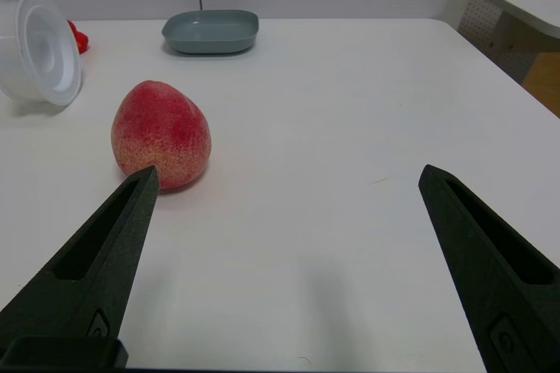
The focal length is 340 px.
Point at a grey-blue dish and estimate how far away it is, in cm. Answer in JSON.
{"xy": [211, 31], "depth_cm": 52.1}
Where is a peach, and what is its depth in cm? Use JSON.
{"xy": [161, 133], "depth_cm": 22.0}
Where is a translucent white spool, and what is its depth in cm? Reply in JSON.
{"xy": [30, 50], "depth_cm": 31.6}
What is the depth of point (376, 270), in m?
0.212
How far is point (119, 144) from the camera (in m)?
0.230
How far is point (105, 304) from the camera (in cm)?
7.7
